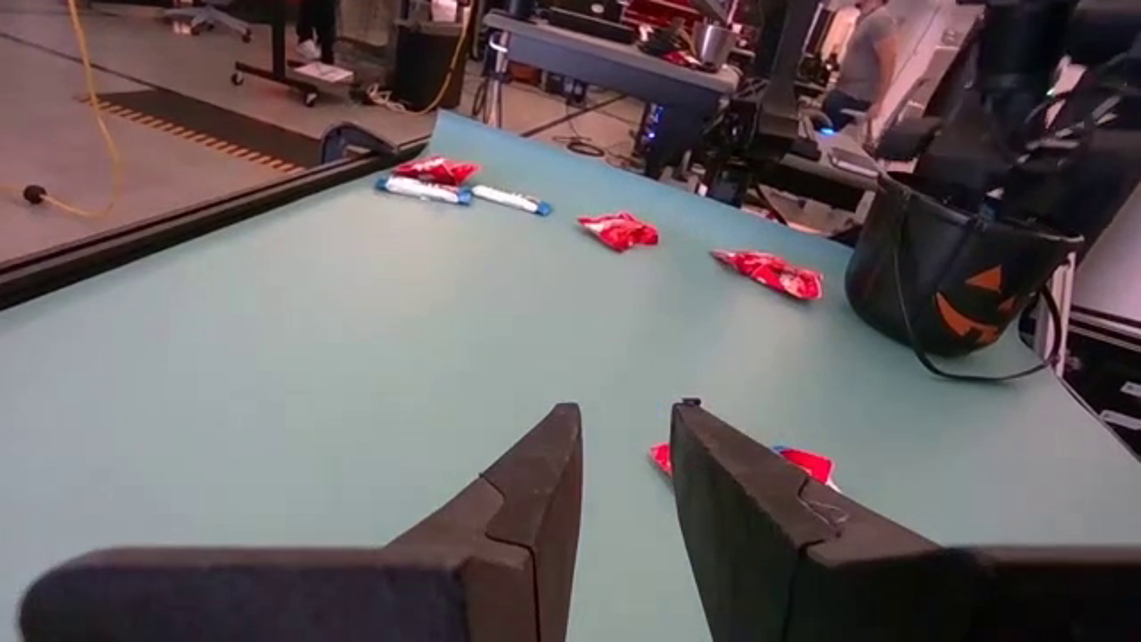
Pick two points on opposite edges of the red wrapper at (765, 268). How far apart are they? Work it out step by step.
True span ≈ 11.1 cm
Edge pixels: (720, 250), (821, 291)
Span in pixels = √((821 − 720)² + (291 − 250)²) = 109 px
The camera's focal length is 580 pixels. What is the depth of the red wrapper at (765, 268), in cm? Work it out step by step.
Distance = focal length × true span / span in pixels = 580 × 11.1 / 109 = 59.1 cm
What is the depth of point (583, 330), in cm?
43.3
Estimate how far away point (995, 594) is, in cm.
3.5
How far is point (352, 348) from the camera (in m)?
0.349
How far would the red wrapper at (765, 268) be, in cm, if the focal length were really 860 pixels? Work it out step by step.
Distance = focal length × true span / span in pixels = 860 × 11.1 / 109 = 87.6 cm
